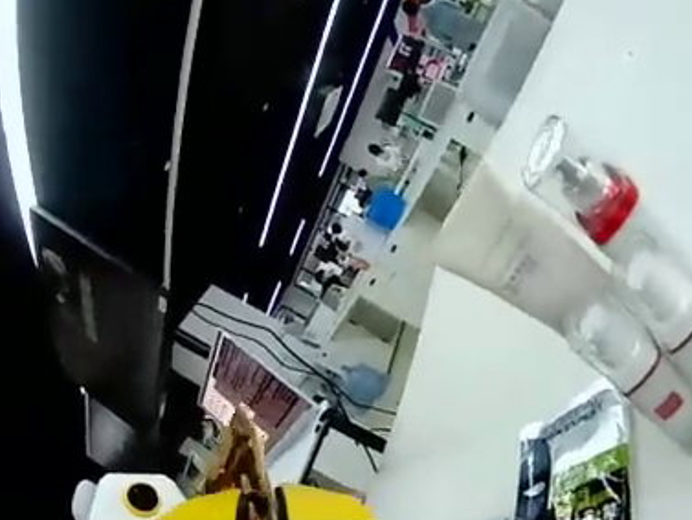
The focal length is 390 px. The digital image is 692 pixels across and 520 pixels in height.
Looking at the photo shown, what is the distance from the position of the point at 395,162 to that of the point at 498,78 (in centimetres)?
429.2

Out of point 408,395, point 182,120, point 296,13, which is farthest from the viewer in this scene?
point 296,13

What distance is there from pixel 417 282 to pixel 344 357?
3.906ft

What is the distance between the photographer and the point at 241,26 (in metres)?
2.879

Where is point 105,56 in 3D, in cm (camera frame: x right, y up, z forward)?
(-132.9, 130.8, 176.6)

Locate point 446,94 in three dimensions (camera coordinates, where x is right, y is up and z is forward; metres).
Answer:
(0.918, 1.421, 3.048)

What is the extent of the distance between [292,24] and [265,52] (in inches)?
21.18

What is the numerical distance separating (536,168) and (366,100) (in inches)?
220.49

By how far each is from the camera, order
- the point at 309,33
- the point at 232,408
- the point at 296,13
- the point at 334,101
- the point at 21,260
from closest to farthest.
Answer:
1. the point at 232,408
2. the point at 21,260
3. the point at 296,13
4. the point at 309,33
5. the point at 334,101

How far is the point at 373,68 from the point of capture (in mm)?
5178

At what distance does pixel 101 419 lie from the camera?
1235mm

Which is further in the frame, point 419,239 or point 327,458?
point 419,239

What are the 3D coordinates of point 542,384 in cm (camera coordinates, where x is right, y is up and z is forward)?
(19.5, -10.9, 32.5)

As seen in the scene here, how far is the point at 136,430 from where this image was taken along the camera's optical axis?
867mm

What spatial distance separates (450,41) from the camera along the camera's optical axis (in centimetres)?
329.0

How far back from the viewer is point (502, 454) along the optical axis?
1.039 feet

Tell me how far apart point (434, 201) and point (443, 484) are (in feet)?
9.977

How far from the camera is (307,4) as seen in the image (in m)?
3.589

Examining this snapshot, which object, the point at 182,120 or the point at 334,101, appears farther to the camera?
the point at 334,101

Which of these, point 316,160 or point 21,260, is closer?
point 21,260

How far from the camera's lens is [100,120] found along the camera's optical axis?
1.995 metres

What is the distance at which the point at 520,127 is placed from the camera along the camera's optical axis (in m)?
0.805

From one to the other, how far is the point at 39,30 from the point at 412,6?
4.422 m
